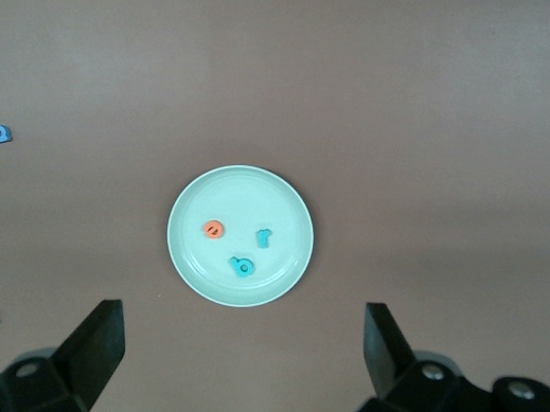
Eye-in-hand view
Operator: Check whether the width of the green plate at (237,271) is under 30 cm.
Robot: yes
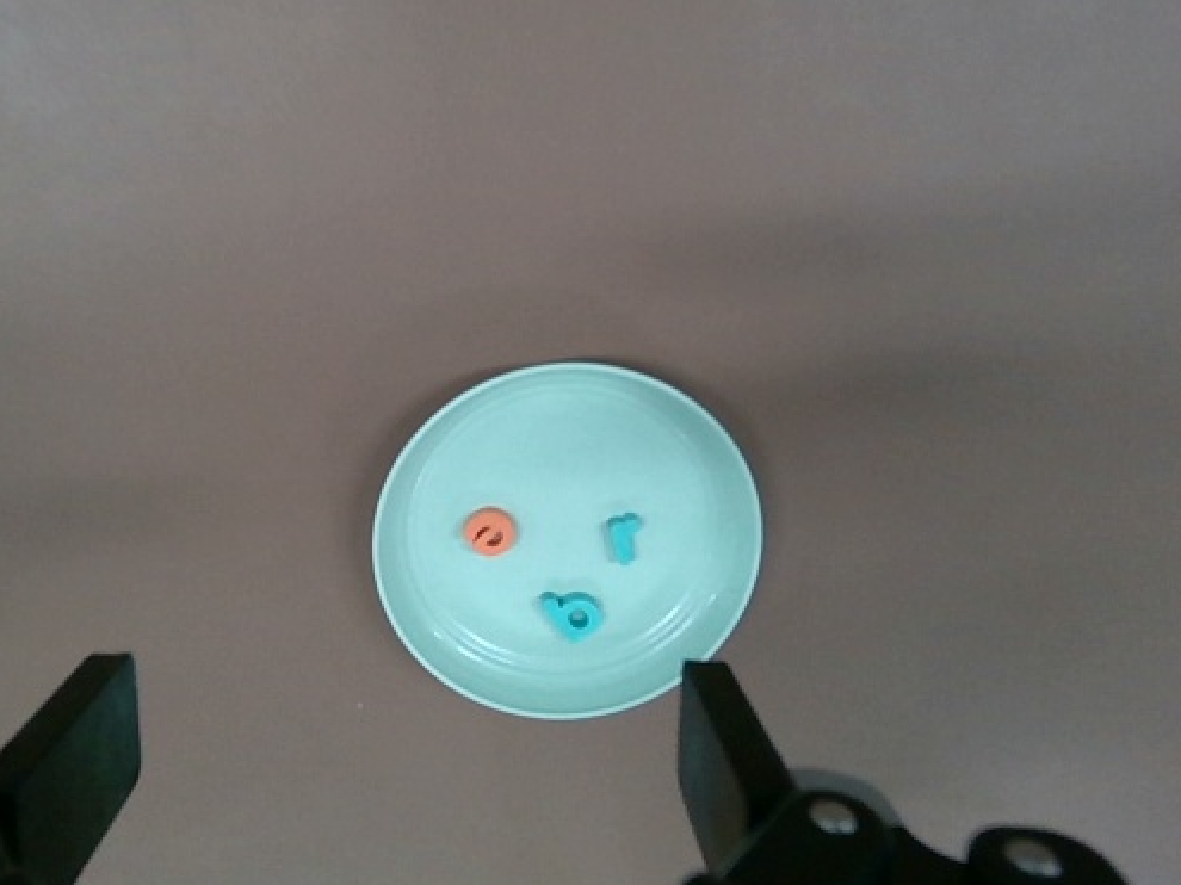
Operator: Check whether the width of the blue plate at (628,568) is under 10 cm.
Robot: no
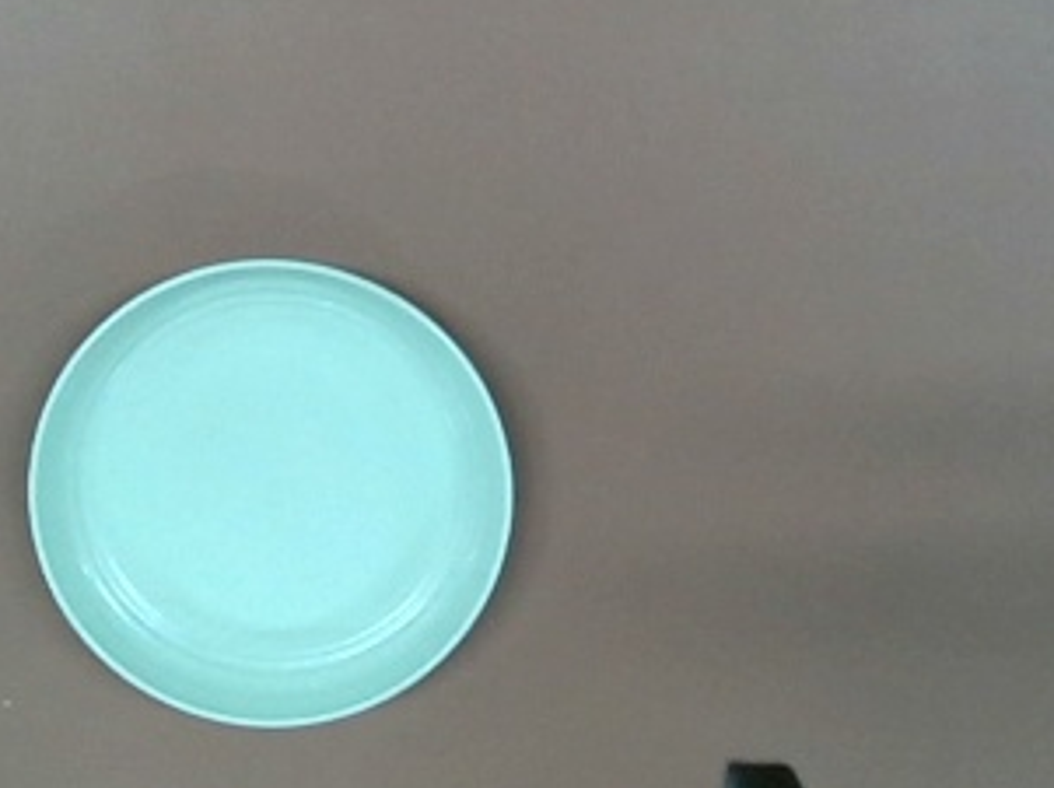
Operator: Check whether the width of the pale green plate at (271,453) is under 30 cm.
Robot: yes
